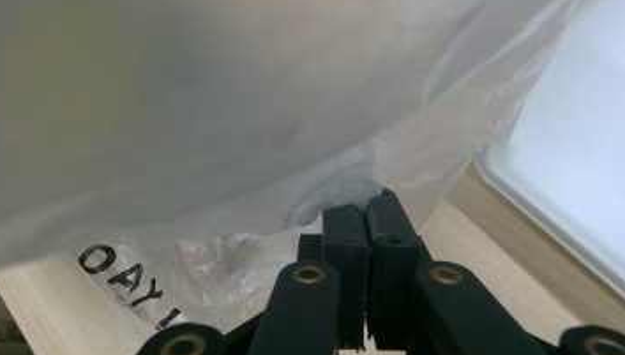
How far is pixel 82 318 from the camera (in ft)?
0.614

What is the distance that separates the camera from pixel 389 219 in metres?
0.084

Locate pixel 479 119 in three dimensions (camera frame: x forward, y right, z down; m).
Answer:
(0.123, 0.054, -0.019)

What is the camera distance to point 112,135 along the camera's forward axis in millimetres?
161

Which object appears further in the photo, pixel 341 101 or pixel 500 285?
pixel 500 285

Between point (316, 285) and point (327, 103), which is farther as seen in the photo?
point (327, 103)

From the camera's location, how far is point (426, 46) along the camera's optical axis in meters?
0.113

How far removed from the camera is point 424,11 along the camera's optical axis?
11.1cm

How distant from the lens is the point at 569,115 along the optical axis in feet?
0.622

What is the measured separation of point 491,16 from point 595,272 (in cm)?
12.1

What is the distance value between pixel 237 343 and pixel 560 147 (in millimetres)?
186

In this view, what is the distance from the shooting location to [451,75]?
11.3 centimetres

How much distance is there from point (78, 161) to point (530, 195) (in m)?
0.202

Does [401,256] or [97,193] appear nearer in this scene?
[401,256]

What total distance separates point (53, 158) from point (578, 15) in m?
0.274

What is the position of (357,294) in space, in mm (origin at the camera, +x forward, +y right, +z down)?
(77, 9, 24)

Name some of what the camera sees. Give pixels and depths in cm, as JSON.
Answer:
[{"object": "tabletop", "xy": [55, 304], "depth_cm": 19.3}]

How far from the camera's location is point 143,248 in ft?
0.533
